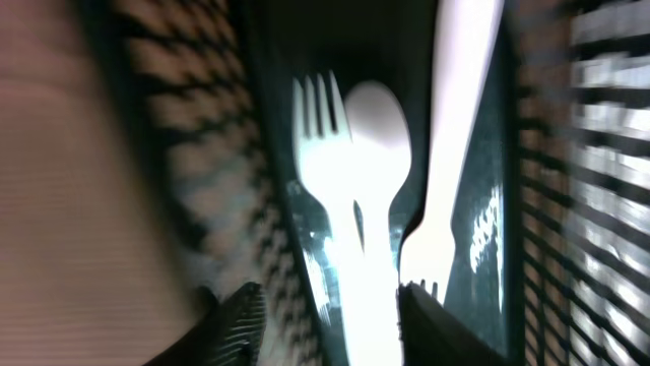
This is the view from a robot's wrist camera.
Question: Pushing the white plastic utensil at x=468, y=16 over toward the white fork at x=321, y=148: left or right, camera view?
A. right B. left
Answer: B.

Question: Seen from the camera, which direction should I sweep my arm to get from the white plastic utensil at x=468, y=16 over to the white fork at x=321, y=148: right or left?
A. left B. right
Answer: A.

